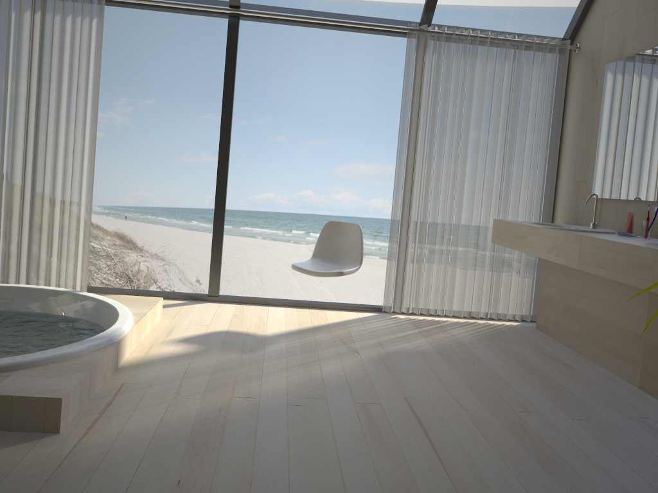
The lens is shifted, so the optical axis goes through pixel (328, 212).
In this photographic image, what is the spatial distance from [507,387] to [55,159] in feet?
10.5

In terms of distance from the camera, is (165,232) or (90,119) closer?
(90,119)

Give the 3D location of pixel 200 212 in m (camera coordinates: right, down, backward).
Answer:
(-3.19, -0.01, -14.07)

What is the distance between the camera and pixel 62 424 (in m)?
1.95

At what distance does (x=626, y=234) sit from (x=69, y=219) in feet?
11.4

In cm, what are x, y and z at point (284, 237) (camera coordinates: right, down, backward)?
(-112, 65, -1445)

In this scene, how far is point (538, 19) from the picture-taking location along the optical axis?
13564 mm

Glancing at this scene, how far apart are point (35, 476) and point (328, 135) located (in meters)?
13.0

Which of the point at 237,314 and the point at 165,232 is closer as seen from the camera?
the point at 237,314

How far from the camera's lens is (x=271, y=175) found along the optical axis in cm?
1433

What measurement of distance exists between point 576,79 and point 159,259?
1158 cm

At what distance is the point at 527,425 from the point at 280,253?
1229 centimetres

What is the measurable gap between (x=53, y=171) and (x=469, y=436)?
3.20m

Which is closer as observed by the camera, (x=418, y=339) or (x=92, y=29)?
(x=418, y=339)

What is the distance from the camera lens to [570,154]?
13.5 feet

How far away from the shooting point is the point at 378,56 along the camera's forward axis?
14198 mm

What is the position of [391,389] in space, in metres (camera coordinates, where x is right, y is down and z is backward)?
(0.29, 0.82, -2.64)

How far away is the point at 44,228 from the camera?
3892 millimetres

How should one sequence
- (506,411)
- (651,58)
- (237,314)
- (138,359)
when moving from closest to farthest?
(506,411), (138,359), (651,58), (237,314)

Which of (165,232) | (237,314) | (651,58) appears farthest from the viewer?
(165,232)

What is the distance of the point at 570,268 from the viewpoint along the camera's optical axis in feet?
12.2

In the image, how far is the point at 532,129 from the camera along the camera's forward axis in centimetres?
413

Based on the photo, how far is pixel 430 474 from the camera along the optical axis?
73.9 inches
